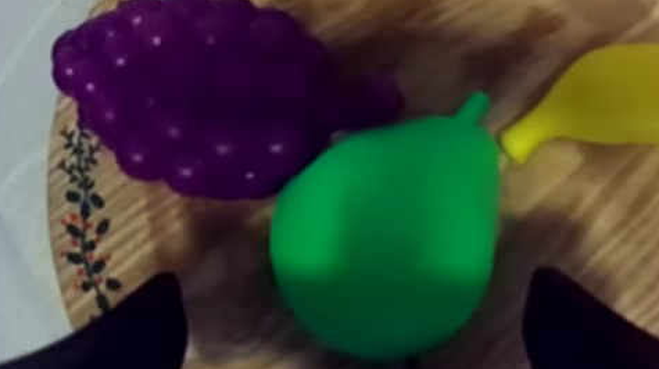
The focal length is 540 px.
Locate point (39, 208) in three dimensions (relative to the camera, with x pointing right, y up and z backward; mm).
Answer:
(-129, -11, -214)

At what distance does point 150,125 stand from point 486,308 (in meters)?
0.125

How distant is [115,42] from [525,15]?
0.458ft

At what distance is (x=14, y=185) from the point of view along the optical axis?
217 millimetres

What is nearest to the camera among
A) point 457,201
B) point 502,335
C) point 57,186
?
point 457,201

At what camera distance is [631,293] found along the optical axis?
0.168m

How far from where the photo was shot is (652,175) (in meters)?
0.168

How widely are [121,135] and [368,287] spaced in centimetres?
8.5

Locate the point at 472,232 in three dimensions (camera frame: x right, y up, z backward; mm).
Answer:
(37, -13, -136)

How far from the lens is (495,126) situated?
0.180 meters

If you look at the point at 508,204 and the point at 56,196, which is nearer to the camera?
the point at 508,204

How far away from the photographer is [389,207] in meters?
0.133

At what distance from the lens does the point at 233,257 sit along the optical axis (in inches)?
7.62

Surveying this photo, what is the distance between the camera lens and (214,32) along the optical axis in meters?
0.149

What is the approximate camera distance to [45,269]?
0.213 m

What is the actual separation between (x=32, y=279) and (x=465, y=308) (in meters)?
0.187

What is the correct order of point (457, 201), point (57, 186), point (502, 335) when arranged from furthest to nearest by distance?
point (57, 186) → point (502, 335) → point (457, 201)

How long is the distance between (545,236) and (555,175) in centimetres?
2.2

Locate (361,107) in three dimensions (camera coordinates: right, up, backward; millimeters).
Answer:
(9, 22, -155)

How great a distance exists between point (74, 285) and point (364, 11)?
0.155 meters

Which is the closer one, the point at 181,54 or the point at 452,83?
the point at 181,54

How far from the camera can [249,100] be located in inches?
5.84

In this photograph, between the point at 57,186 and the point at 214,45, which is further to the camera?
the point at 57,186
